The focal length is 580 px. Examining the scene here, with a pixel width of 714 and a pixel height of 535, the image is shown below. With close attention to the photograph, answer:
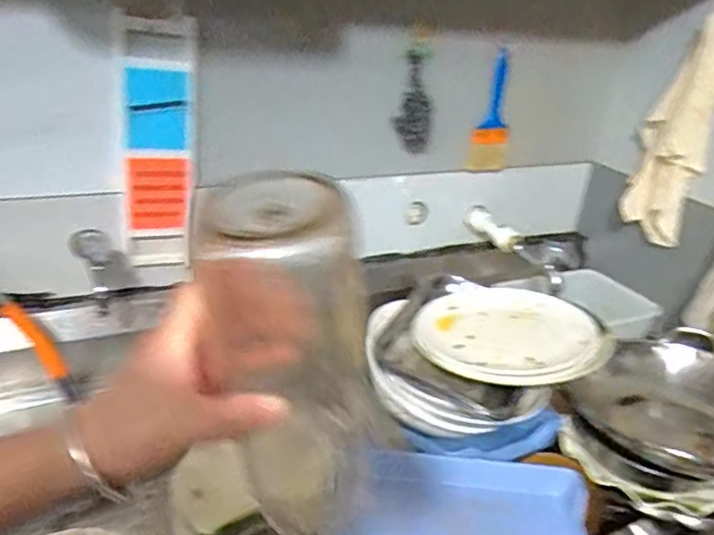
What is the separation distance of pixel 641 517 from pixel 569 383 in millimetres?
194

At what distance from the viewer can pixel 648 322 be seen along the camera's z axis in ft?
3.625

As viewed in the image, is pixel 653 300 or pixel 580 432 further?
pixel 653 300

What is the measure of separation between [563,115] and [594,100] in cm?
7.3

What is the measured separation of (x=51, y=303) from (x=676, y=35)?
48.94 inches

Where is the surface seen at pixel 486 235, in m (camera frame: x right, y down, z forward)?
(0.272, -0.067, 1.207)

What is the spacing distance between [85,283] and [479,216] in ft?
2.409

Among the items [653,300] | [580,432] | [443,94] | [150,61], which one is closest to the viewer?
[150,61]

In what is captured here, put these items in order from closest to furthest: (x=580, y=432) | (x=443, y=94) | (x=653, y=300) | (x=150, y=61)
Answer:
(x=150, y=61)
(x=580, y=432)
(x=443, y=94)
(x=653, y=300)

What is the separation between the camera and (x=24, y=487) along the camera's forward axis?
0.295 metres

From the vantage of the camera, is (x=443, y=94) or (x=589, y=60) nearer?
(x=443, y=94)

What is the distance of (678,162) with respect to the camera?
1054 mm

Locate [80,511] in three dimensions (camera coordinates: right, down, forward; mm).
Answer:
(-414, 366, 862)

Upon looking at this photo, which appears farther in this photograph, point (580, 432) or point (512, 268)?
point (512, 268)

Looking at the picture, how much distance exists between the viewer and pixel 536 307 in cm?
97.3

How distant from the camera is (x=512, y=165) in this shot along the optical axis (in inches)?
47.94

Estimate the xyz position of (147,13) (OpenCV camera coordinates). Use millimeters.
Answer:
(-229, -277, 626)

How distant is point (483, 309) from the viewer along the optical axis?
0.967 m

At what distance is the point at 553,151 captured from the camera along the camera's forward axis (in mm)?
1237

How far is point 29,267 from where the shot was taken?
2.777 feet

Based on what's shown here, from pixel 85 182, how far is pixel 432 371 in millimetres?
701

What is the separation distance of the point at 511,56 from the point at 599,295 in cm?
49.7

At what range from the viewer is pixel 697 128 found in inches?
40.55
